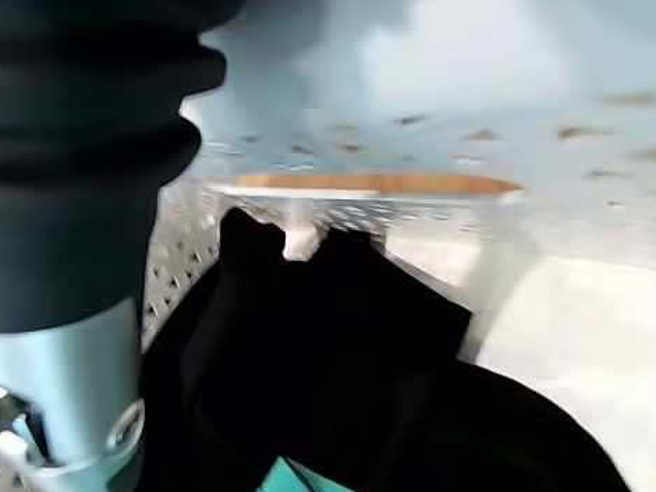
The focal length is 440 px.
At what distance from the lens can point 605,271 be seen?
174 mm

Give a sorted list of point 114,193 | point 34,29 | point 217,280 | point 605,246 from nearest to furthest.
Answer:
point 34,29
point 114,193
point 605,246
point 217,280

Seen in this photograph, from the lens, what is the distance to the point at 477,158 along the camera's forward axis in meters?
0.093

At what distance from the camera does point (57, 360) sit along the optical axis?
0.072 meters

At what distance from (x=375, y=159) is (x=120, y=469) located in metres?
0.086

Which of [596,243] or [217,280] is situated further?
[217,280]

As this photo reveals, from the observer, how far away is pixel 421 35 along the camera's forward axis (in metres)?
0.061

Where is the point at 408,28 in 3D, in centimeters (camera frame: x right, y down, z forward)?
(1.1, -3.0, 6.0)

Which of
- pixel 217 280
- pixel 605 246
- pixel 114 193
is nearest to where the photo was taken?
pixel 114 193

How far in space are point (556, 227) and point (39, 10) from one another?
131 millimetres

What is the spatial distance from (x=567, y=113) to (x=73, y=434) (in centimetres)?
9.5

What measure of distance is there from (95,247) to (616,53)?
2.93 inches

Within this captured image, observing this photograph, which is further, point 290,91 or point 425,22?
point 290,91

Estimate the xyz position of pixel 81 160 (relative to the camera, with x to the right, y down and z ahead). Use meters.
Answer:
(-0.031, -0.011, 0.054)

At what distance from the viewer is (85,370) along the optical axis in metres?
0.075

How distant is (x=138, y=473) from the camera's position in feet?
0.311

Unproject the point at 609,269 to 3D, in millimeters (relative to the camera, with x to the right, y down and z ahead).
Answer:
(108, 9, 173)

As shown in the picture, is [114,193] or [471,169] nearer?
[114,193]

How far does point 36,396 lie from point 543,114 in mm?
93

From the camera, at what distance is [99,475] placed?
3.03 inches

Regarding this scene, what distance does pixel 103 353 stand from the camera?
7.7 cm

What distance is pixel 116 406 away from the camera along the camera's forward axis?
79mm

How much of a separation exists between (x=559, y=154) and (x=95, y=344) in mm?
89
